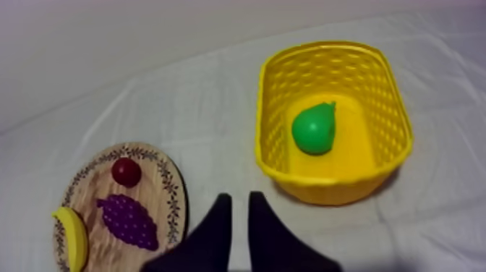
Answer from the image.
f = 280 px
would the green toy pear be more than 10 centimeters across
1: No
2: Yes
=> 1
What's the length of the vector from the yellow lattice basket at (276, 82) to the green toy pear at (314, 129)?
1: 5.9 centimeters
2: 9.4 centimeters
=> 2
